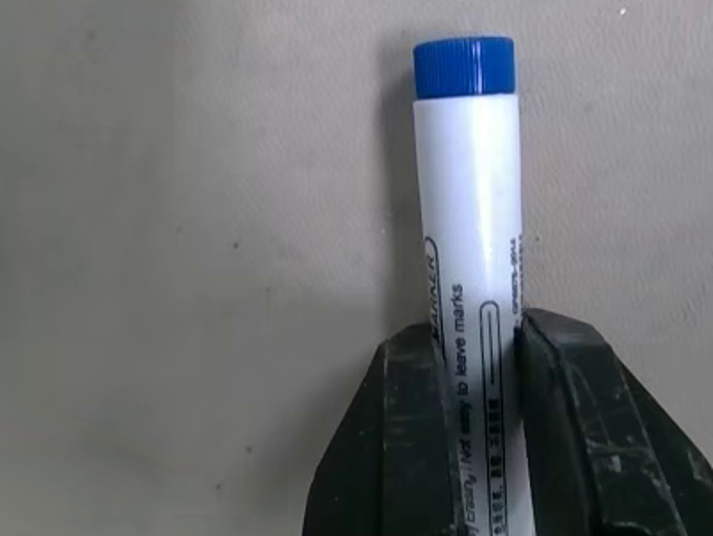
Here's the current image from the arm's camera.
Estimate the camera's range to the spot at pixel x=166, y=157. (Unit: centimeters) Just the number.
10.5
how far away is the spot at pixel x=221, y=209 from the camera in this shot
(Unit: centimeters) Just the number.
10.6
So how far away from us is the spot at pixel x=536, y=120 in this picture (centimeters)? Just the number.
9.8
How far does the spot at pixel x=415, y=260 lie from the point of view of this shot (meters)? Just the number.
0.106
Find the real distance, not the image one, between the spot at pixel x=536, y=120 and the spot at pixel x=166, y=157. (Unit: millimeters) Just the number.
54
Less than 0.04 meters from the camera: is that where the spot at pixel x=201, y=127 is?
Nope
